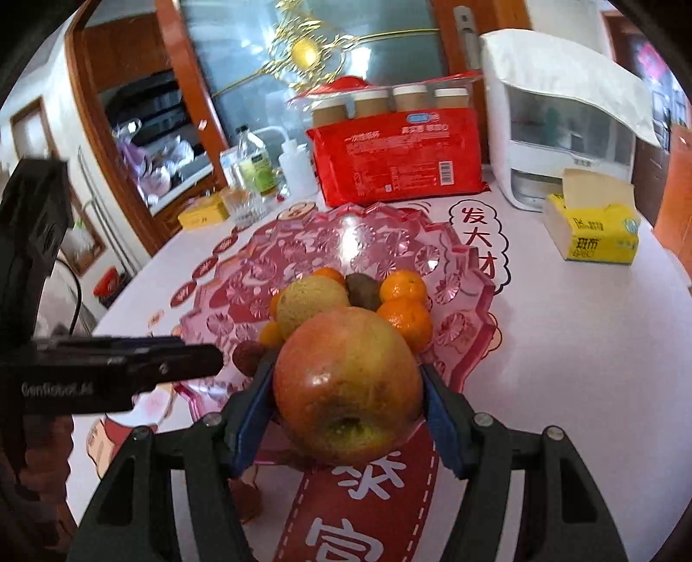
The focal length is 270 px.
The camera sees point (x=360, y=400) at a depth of 8.9 centimeters.
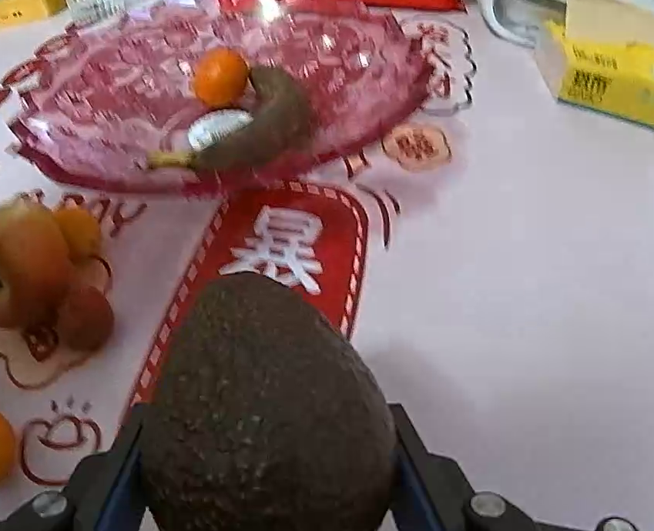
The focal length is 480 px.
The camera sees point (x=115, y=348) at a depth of 22.2 centimeters.
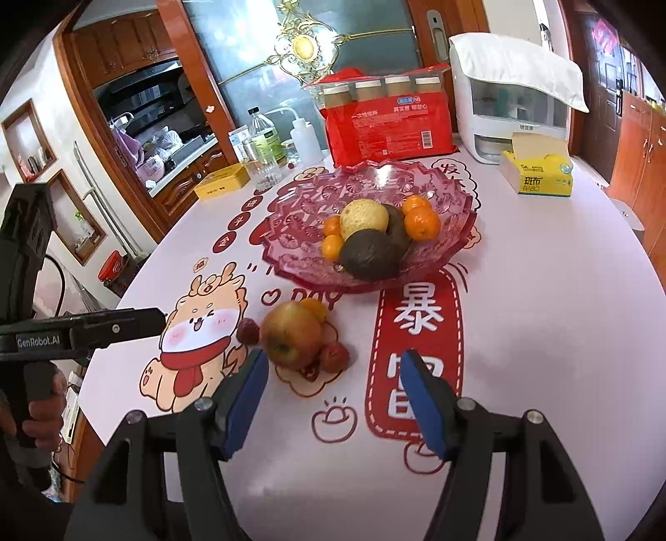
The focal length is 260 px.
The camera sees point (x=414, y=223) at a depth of 28.5 centimeters.
